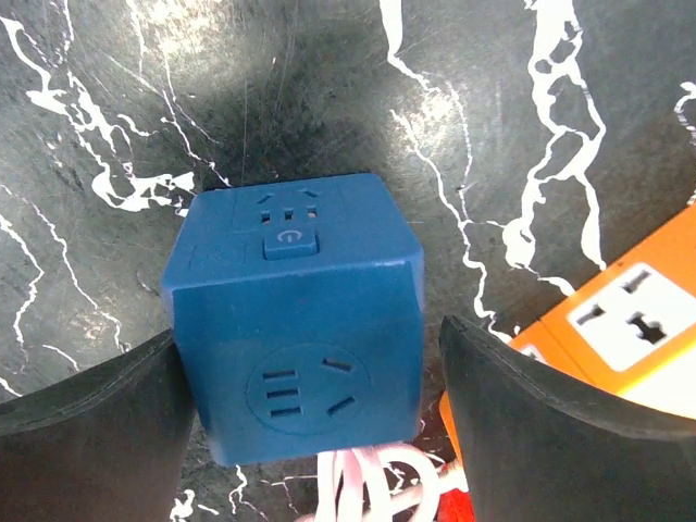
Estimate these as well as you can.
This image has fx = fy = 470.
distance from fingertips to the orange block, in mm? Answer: Roughly 114 mm
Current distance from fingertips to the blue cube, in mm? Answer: Roughly 43 mm
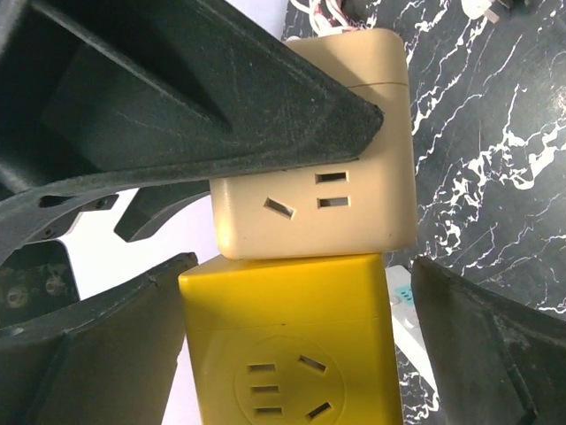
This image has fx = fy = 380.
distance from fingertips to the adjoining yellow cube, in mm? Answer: Roughly 51 mm
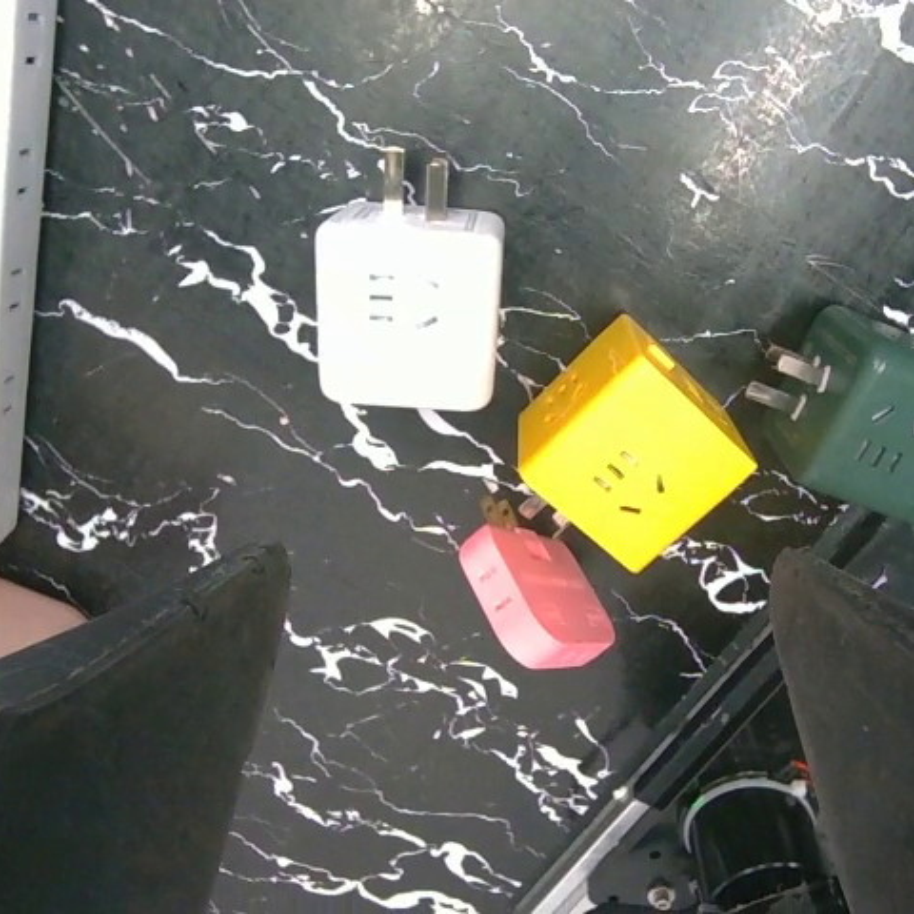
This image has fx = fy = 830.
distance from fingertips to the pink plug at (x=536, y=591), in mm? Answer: Roughly 156 mm
